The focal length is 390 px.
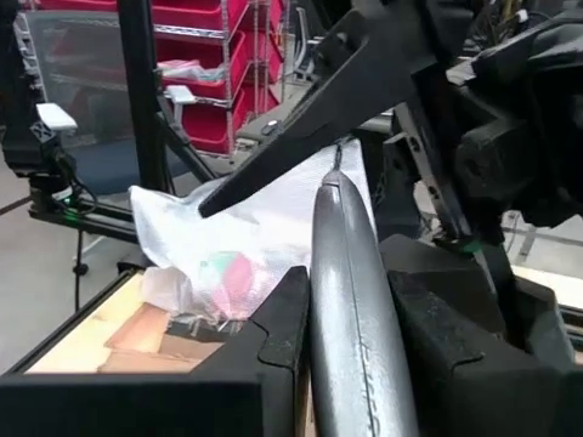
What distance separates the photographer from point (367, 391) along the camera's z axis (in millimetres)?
68

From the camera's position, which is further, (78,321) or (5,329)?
(5,329)

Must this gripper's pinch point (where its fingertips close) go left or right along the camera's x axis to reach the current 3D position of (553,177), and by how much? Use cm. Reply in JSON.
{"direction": "right", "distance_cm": 7.3}

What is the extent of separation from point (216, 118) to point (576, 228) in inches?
93.55

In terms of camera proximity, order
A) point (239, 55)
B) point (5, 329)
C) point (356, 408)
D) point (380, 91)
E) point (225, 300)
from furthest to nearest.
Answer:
point (239, 55) → point (5, 329) → point (225, 300) → point (380, 91) → point (356, 408)

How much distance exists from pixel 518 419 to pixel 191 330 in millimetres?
487

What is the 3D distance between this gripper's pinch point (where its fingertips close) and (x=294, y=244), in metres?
0.437

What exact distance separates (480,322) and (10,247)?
7.931 ft

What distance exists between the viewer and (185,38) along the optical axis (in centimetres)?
203.5

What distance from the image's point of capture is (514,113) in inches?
5.05

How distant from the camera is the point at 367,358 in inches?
2.87

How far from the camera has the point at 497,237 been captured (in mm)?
151

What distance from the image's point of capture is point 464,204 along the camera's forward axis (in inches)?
5.82

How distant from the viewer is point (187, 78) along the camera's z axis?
6.793 ft

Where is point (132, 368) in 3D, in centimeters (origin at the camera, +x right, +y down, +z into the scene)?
(-13.3, 12.6, 33.6)

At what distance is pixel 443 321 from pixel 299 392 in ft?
0.099

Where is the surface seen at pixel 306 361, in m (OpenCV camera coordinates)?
(0.003, 0.026, 0.073)

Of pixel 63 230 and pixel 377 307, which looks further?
pixel 63 230

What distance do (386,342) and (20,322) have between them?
1.921 m

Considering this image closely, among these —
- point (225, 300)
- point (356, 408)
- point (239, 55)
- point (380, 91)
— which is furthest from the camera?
point (239, 55)

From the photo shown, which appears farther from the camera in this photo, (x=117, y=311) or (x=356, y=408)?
(x=117, y=311)

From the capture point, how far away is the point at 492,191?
13.1 cm

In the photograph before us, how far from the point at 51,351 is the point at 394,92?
20.65 inches

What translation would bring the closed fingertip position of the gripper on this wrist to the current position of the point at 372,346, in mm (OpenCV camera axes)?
(0, 6, -34)

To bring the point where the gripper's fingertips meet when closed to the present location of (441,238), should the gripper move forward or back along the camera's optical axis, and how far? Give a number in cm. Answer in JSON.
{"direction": "forward", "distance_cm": 4.9}

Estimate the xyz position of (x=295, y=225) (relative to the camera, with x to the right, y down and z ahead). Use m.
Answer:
(0.006, 0.009, 0.535)

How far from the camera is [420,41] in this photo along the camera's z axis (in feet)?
0.398
